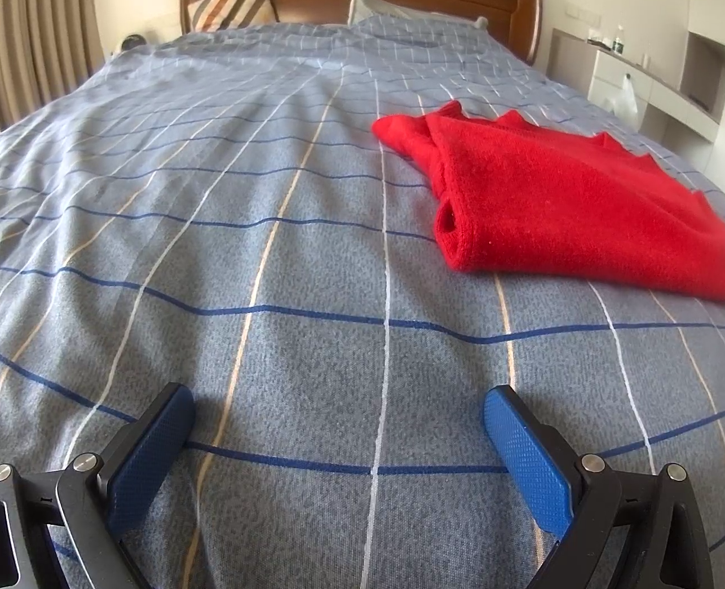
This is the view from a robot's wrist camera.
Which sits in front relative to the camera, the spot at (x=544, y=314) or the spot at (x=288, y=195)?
the spot at (x=544, y=314)
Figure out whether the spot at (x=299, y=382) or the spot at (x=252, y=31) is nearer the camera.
the spot at (x=299, y=382)
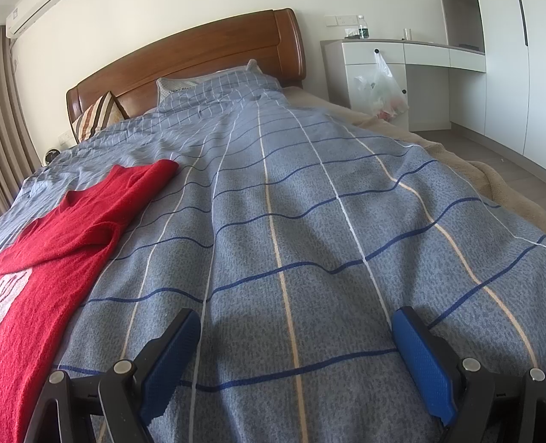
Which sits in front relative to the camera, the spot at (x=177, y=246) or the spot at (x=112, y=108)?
the spot at (x=177, y=246)
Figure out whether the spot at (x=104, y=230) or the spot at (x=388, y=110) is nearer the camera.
the spot at (x=104, y=230)
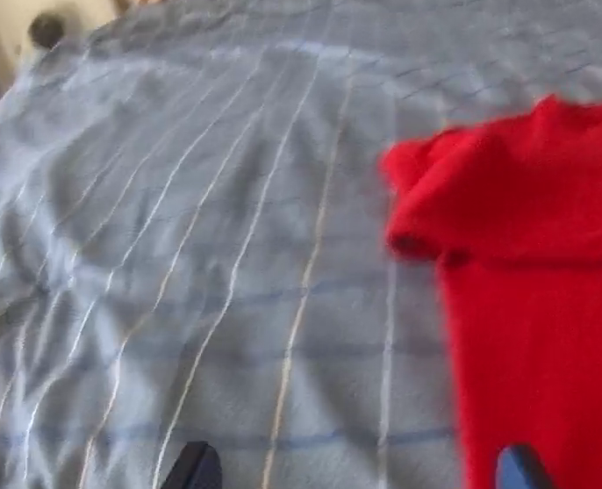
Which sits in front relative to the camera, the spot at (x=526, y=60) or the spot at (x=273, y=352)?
the spot at (x=273, y=352)
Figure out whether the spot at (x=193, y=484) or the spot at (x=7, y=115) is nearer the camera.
the spot at (x=193, y=484)
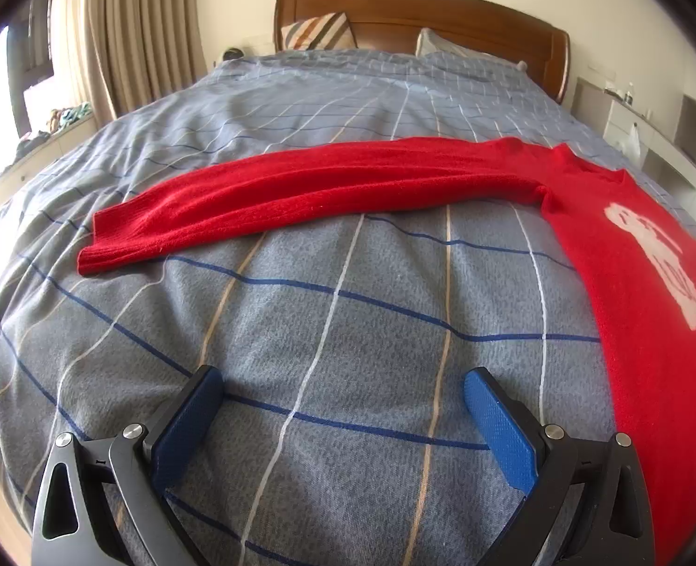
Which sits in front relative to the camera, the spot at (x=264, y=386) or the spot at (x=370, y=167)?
the spot at (x=264, y=386)
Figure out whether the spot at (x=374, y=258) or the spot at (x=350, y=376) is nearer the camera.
the spot at (x=350, y=376)
